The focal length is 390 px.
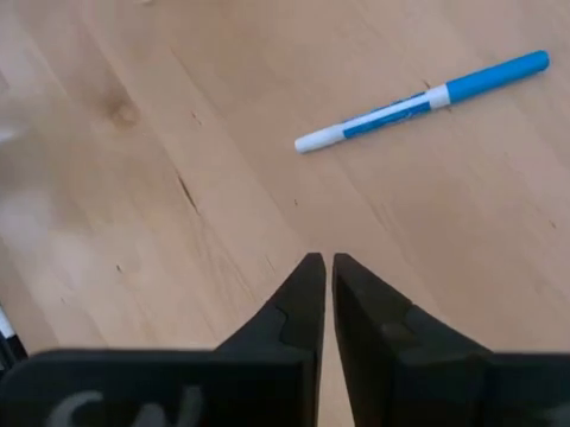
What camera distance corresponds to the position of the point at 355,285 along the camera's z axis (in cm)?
8.5

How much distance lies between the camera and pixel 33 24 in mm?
318

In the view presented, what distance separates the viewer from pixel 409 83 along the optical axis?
0.214m

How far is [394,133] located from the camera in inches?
8.61

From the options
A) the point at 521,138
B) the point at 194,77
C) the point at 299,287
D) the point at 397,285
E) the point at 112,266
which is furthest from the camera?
the point at 112,266

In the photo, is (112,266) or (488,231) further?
(112,266)

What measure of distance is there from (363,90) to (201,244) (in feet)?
0.485

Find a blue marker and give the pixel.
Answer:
[425, 97]

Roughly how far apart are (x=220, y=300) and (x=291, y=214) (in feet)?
0.265

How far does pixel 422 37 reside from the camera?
0.210m

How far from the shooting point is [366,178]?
0.743 feet

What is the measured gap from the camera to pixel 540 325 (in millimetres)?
198

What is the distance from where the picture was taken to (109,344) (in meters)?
0.310

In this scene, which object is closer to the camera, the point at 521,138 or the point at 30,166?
the point at 521,138

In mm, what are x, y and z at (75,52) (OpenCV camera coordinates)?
(-163, -125, 303)

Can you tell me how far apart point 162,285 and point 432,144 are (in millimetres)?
209

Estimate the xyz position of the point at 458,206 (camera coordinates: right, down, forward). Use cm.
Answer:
(9.5, -0.4, 20.9)

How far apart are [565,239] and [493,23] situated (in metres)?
0.117
